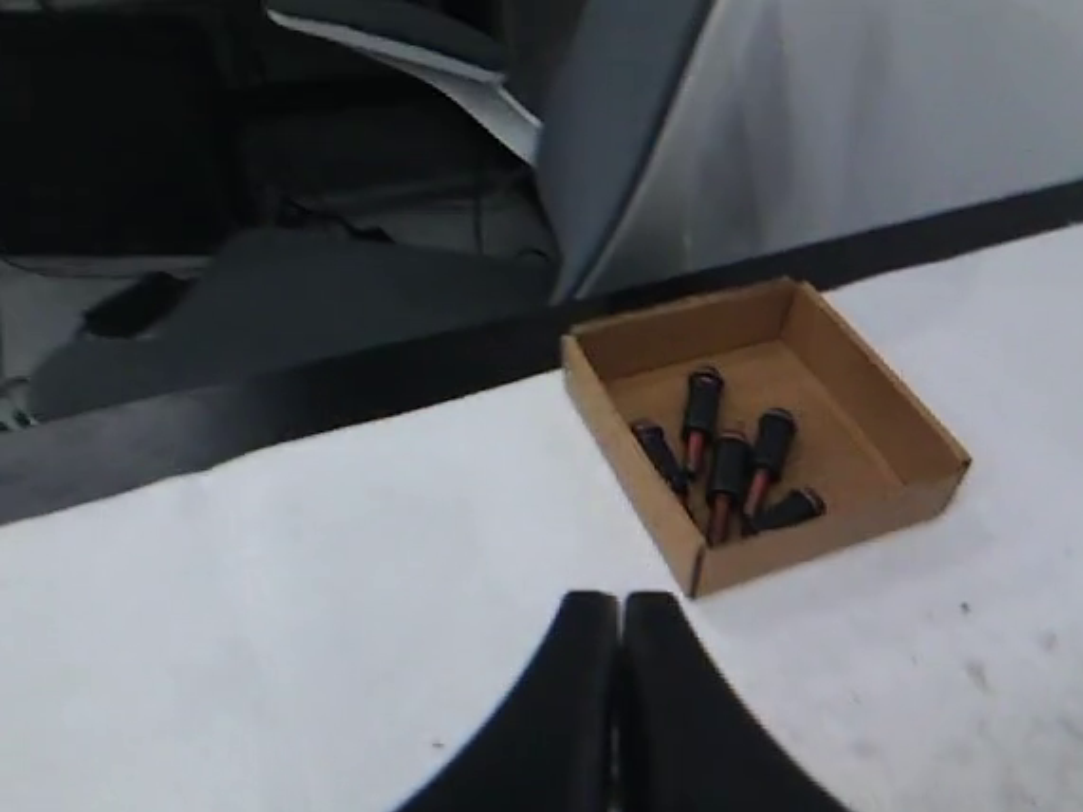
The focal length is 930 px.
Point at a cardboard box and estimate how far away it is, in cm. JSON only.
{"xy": [882, 463], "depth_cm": 49.5}
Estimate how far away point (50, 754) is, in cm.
36.1
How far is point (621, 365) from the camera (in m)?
0.532
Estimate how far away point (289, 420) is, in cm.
49.9
